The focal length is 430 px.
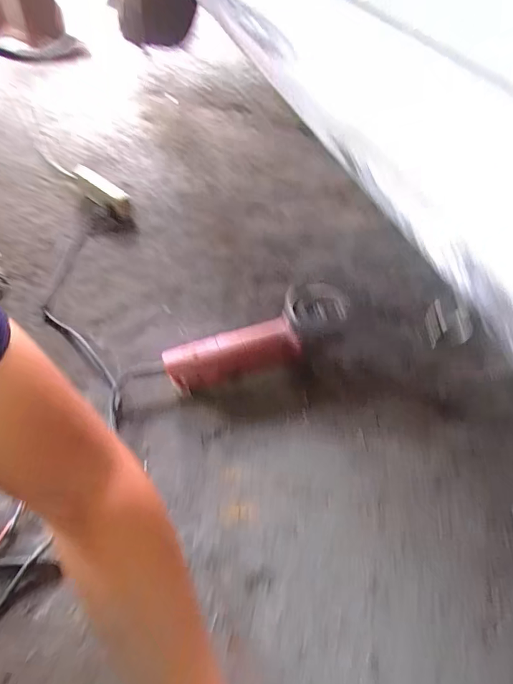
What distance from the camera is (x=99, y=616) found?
311 millimetres

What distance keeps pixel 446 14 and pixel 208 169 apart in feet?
3.16

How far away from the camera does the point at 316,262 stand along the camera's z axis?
0.83 meters

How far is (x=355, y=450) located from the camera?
570 millimetres

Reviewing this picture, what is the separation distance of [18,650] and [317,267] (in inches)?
27.48

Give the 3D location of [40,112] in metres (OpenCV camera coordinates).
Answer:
(-0.602, -0.638, 1.203)

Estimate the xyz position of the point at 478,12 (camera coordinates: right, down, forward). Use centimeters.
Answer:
(9.3, -13.8, 18.1)

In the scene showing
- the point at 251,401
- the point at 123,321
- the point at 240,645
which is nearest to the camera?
the point at 240,645

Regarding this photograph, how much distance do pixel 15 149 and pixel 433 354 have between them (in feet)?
3.74

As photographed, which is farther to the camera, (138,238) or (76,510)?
(138,238)

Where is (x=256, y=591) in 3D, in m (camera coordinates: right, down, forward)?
(0.000, 0.276, 0.479)

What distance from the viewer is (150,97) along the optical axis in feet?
4.50

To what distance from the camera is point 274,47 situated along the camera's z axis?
0.937ft

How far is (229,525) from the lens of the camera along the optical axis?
51.9 cm

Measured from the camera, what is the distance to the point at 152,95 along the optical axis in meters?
1.38

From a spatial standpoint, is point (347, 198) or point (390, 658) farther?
point (347, 198)

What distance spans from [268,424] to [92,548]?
33.6 centimetres

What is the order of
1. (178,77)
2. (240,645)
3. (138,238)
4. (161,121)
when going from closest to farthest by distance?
(240,645), (138,238), (161,121), (178,77)

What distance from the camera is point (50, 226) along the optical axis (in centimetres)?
87.8

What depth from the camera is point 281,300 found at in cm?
73.6

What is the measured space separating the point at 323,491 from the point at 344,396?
6.06 inches

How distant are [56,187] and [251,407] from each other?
2.357ft

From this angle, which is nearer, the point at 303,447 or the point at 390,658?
the point at 390,658
